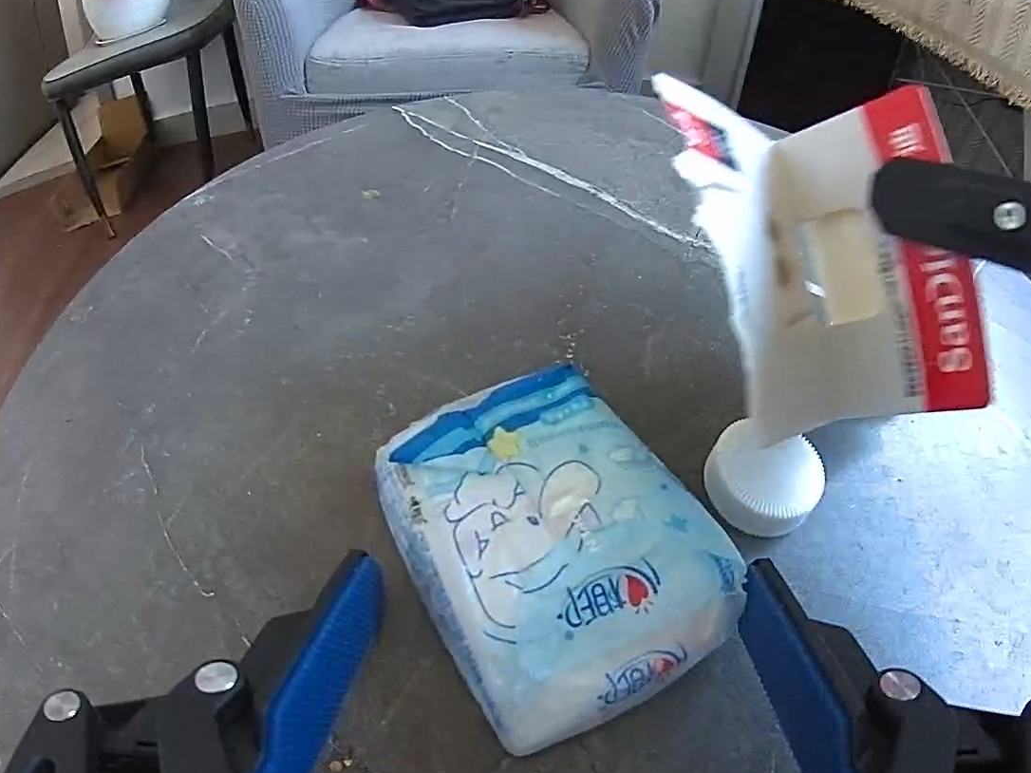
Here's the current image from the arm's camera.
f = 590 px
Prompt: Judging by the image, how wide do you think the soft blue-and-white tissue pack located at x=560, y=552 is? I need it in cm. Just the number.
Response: 5.9

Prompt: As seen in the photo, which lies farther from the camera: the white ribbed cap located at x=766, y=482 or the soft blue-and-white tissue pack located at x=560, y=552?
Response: white ribbed cap

